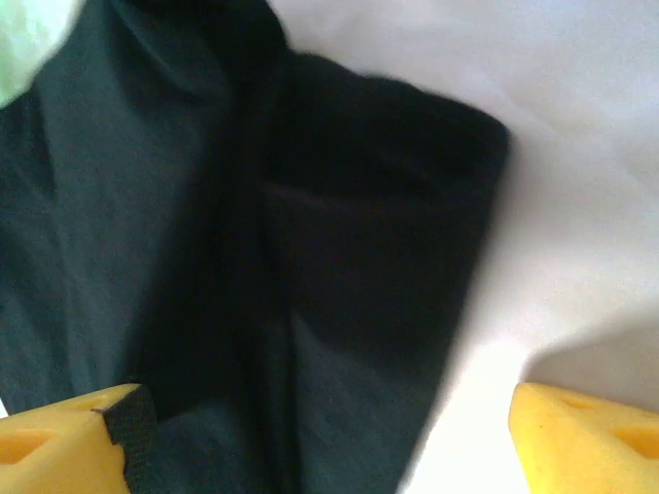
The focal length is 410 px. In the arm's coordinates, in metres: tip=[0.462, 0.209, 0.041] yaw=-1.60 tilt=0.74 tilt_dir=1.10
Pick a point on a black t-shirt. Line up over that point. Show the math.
Black t-shirt: pixel (257, 257)
Where the gripper would land: (375, 376)
Gap right in the image ≈ -0.036 m
Gap up in the image ≈ 0.030 m
Image right, in the arm's axes = (cos(yaw), sin(yaw)) = (cos(-1.60), sin(-1.60)) = (-0.029, -1.000)
Image up, in the arm's axes = (-sin(yaw), cos(yaw)) = (1.000, -0.029)
Move = gap right × image right + gap up × image up = -0.036 × (-0.029, -1.000) + 0.030 × (1.000, -0.029) = (0.031, 0.035) m
Goal = tip + move = (0.462, 0.209) + (0.031, 0.035) = (0.493, 0.244) m
Length of the move = √(0.031² + 0.035²) = 0.047 m
Lined up already (within 0.02 m)? 0.047 ≥ 0.02, so no
